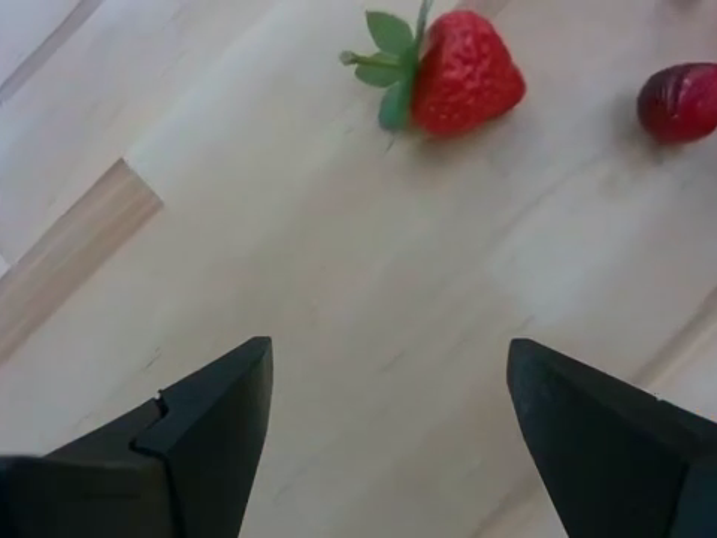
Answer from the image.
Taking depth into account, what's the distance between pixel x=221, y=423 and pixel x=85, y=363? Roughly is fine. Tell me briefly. Looks like 0.11 m.
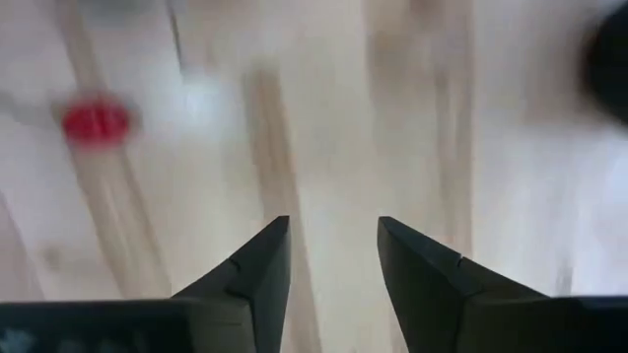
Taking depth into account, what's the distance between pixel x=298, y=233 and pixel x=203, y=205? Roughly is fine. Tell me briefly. Looks like 0.05 m.
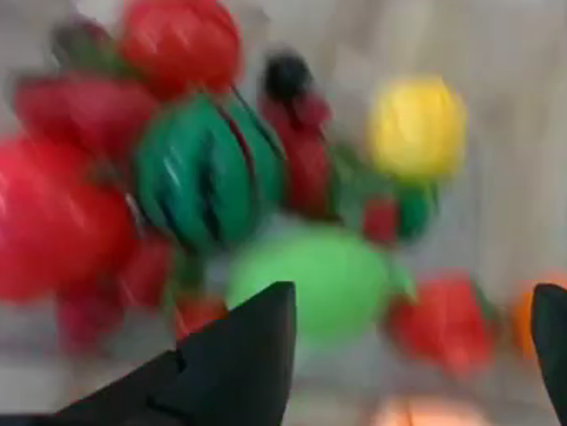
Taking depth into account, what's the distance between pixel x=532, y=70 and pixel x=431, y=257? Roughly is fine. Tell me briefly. Looks like 0.15 m.
